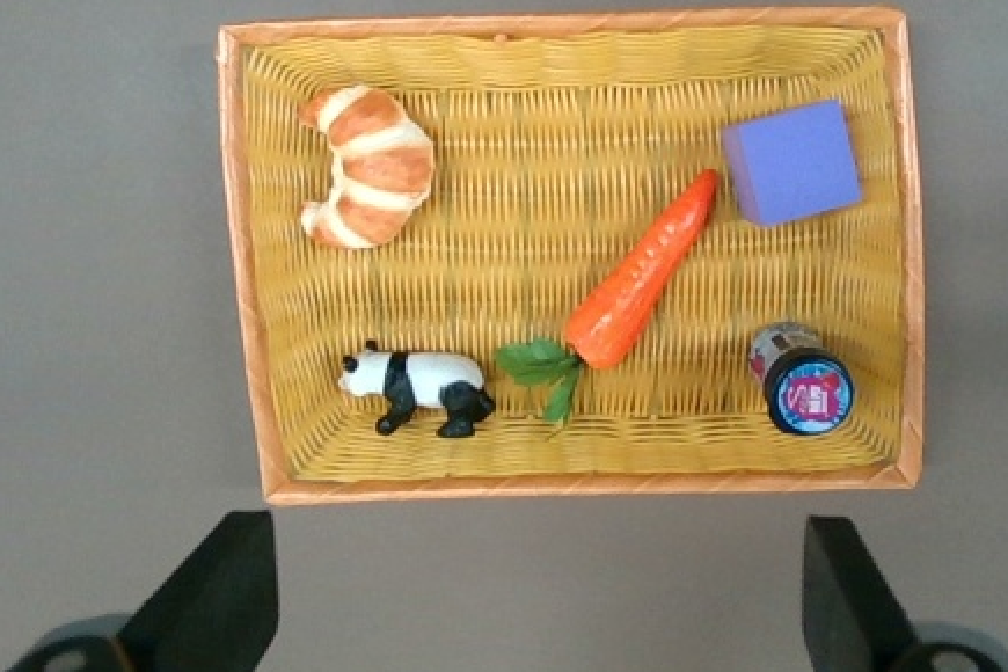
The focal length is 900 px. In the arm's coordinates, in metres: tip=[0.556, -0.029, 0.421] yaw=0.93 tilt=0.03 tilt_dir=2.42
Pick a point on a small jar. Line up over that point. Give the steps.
Small jar: pixel (807, 383)
Spot straight below the gripper: (580, 288)
Offset right in the image: about 0.128 m
Offset up in the image: about -0.046 m
Image right, in the arm's axes = (cos(yaw), sin(yaw)) = (cos(0.93), sin(0.93)) = (0.598, 0.802)
Image up, in the arm's axes = (-sin(yaw), cos(yaw)) = (-0.802, 0.598)
Move = offset right * image right + offset up * image up = 0.128 * (0.598, 0.802) + (-0.046) * (-0.802, 0.598) = (0.113, 0.075) m
Target = tip + move = (0.556, -0.029) + (0.113, 0.075) = (0.669, 0.046) m
Distance to move = sqrt(0.113^2 + 0.075^2) = 0.136 m
Lined up before moving (within 0.02 m)? 0.136 >= 0.02, so no
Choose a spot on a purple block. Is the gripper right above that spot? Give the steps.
Purple block: pixel (791, 161)
Spot straight below the gripper: (580, 288)
Offset right in the image: about 0.122 m
Offset up in the image: about 0.079 m
Image right, in the arm's axes = (cos(yaw), sin(yaw)) = (cos(0.93), sin(0.93)) = (0.598, 0.802)
Image up, in the arm's axes = (-sin(yaw), cos(yaw)) = (-0.802, 0.598)
Move = offset right * image right + offset up * image up = 0.122 * (0.598, 0.802) + 0.079 * (-0.802, 0.598) = (0.010, 0.145) m
Target = tip + move = (0.556, -0.029) + (0.010, 0.145) = (0.566, 0.116) m
Distance to move = sqrt(0.010^2 + 0.145^2) = 0.145 m
Lined up (within 0.02 m)? 0.145 >= 0.02, so no
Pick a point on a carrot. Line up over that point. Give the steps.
Carrot: pixel (612, 318)
Spot straight below the gripper: (580, 288)
Offset right in the image: about 0.021 m
Offset up in the image: about -0.014 m
Image right, in the arm's axes = (cos(yaw), sin(yaw)) = (cos(0.93), sin(0.93)) = (0.598, 0.802)
Image up, in the arm's axes = (-sin(yaw), cos(yaw)) = (-0.802, 0.598)
Move = offset right * image right + offset up * image up = 0.021 * (0.598, 0.802) + (-0.014) * (-0.802, 0.598) = (0.024, 0.008) m
Target = tip + move = (0.556, -0.029) + (0.024, 0.008) = (0.580, -0.021) m
Distance to move = sqrt(0.024^2 + 0.008^2) = 0.025 m
Lined up before moving (within 0.02 m)? 0.025 >= 0.02, so no
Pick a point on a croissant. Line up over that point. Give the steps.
Croissant: pixel (381, 149)
Spot straight below the gripper: (580, 288)
Offset right in the image: about -0.114 m
Offset up in the image: about 0.090 m
Image right, in the arm's axes = (cos(yaw), sin(yaw)) = (cos(0.93), sin(0.93)) = (0.598, 0.802)
Image up, in the arm's axes = (-sin(yaw), cos(yaw)) = (-0.802, 0.598)
Move = offset right * image right + offset up * image up = -0.114 * (0.598, 0.802) + 0.090 * (-0.802, 0.598) = (-0.140, -0.038) m
Target = tip + move = (0.556, -0.029) + (-0.140, -0.038) = (0.416, -0.067) m
Distance to move = sqrt((-0.140)^2 + (-0.038)^2) = 0.145 m
Lined up before moving (within 0.02 m)? 0.145 >= 0.02, so no
